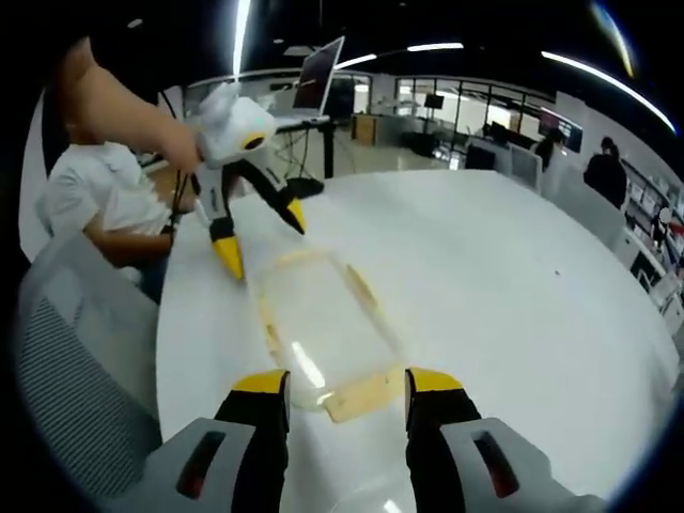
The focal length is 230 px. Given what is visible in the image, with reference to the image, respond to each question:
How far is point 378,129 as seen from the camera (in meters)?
3.97

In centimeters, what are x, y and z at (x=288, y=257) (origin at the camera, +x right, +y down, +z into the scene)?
(-7.8, -0.6, 29.3)

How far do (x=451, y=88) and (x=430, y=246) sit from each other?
18.188 ft

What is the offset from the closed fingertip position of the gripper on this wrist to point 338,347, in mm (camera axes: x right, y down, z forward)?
(-19, 22, 66)

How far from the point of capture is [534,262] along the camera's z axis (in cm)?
30.2

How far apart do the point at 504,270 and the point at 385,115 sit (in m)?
4.68

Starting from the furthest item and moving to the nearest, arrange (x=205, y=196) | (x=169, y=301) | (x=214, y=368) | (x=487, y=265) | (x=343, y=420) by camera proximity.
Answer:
(x=487, y=265)
(x=169, y=301)
(x=205, y=196)
(x=214, y=368)
(x=343, y=420)

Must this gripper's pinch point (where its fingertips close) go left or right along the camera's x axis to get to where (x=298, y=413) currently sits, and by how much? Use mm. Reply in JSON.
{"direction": "left", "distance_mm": 49}

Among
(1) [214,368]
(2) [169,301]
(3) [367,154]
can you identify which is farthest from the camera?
(3) [367,154]

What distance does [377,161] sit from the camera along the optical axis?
3.31m

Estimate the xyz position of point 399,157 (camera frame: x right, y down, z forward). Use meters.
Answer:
(0.955, -1.893, 3.704)

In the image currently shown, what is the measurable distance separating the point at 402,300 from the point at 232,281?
203 mm

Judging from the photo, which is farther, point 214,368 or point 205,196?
point 205,196

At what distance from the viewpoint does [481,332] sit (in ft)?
0.66

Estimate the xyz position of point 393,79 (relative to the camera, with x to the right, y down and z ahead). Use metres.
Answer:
(1.137, -4.386, 4.012)

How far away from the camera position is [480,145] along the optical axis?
10.257ft

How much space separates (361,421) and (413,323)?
0.365 ft

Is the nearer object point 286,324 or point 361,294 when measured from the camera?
point 286,324

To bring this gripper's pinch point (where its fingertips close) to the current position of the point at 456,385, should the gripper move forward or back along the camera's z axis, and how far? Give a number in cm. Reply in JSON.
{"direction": "back", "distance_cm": 4.6}

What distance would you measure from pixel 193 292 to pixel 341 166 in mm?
3122

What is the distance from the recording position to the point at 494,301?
0.23 m

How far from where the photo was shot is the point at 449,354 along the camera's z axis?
0.610ft

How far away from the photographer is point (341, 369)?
0.581 feet

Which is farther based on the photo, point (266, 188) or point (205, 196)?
point (266, 188)

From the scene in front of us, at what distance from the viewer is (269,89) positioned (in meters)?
3.73

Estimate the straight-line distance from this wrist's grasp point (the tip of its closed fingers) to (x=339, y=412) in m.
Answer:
0.07

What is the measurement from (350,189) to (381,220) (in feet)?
0.50
